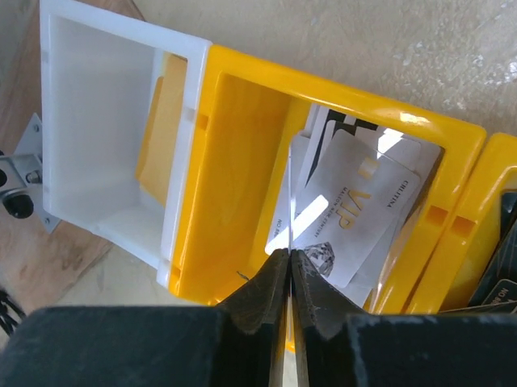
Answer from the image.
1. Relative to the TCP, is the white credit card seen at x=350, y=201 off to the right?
Yep
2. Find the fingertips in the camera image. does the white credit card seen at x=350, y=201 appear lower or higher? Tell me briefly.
In the camera image, the white credit card seen at x=350, y=201 appears higher than the fingertips.
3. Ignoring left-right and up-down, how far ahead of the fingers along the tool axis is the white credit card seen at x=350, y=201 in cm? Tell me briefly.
Close to 5.6 cm.
